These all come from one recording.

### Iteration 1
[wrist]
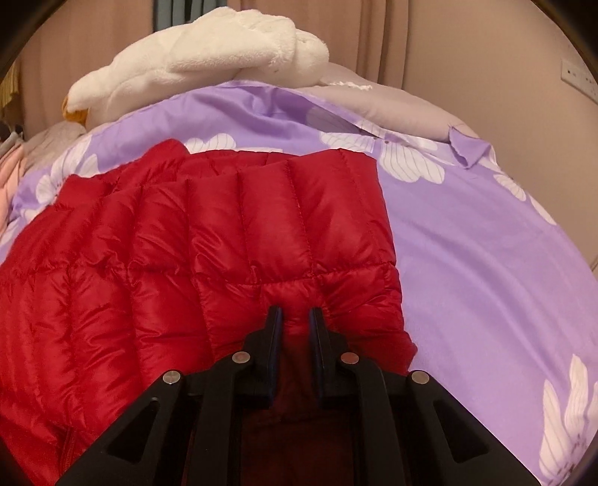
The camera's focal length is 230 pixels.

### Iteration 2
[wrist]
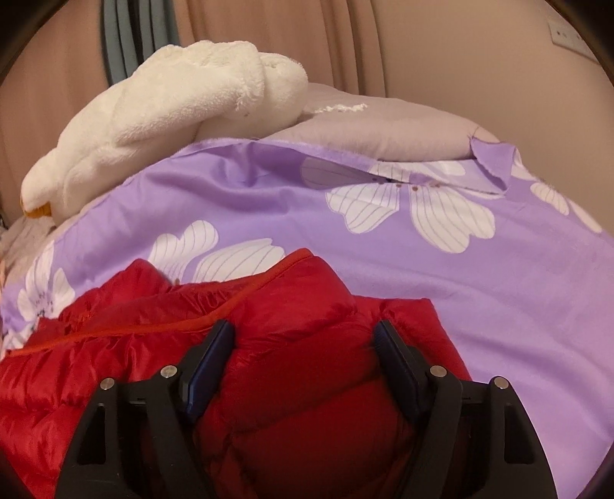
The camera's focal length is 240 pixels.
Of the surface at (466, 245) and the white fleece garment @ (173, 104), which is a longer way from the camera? The white fleece garment @ (173, 104).
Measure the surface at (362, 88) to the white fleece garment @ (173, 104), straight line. Roughly 1085mm.
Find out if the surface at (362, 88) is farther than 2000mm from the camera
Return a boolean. False
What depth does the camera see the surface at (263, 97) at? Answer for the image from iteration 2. Roughly 230mm.
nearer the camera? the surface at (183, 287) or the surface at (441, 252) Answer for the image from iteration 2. The surface at (183, 287).
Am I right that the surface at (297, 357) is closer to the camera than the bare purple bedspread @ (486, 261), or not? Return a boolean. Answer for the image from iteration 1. True
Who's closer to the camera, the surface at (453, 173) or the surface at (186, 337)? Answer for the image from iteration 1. The surface at (186, 337).
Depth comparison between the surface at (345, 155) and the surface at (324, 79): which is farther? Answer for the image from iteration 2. The surface at (324, 79).
